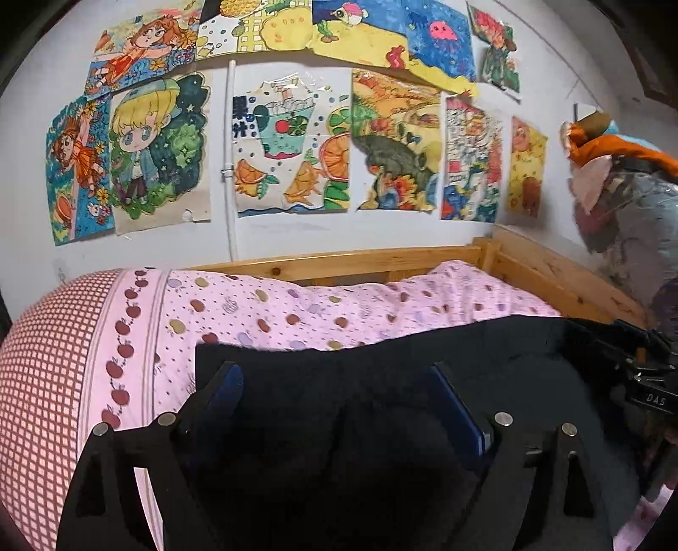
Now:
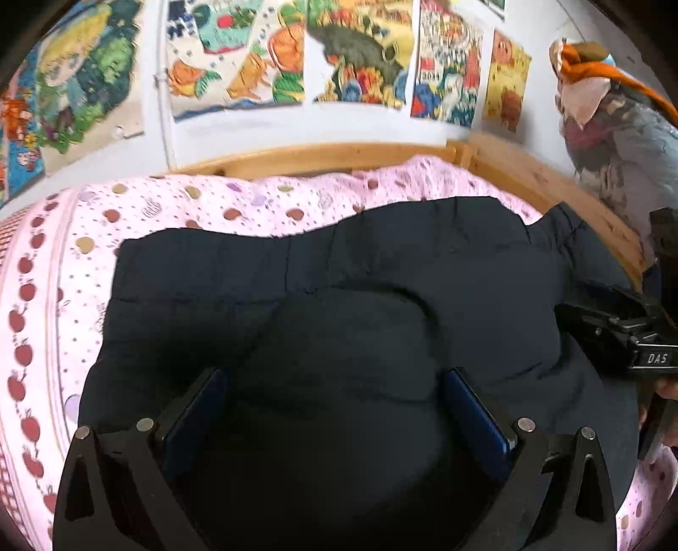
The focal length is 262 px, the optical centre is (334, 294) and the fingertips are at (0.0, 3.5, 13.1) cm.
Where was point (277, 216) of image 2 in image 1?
[328, 323]
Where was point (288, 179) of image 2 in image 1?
[336, 290]
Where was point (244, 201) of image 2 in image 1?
[302, 307]
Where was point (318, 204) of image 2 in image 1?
[359, 314]
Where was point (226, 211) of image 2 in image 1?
[288, 316]
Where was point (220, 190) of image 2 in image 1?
[283, 296]
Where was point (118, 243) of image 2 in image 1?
[205, 331]
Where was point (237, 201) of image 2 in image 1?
[297, 307]
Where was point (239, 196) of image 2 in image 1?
[298, 303]
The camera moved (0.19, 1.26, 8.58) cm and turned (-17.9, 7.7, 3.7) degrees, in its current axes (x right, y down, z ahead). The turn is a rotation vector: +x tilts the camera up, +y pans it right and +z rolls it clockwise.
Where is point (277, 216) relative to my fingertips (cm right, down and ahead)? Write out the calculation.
In image 1: (328, 323)
Lens distortion: too large to triangulate
Estimated depth ≈ 25.9 cm
Right of the camera ≈ -5.9 cm
Down from the camera ≈ -8.2 cm
Offset = (right, down, depth) - fingertips = (-5.9, -8.2, 25.9) - (0.0, 3.5, 13.1) = (-5.9, -11.7, 12.8) cm
Between the fingers? no
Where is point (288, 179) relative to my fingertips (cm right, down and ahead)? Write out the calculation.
In image 1: (336, 290)
Lens distortion: too large to triangulate
Estimated depth ≈ 30.1 cm
Right of the camera ≈ -5.8 cm
Down from the camera ≈ -14.4 cm
Offset = (right, down, depth) - fingertips = (-5.8, -14.4, 30.1) - (0.0, 3.5, 13.1) = (-5.8, -17.9, 17.0) cm
Between the fingers? no
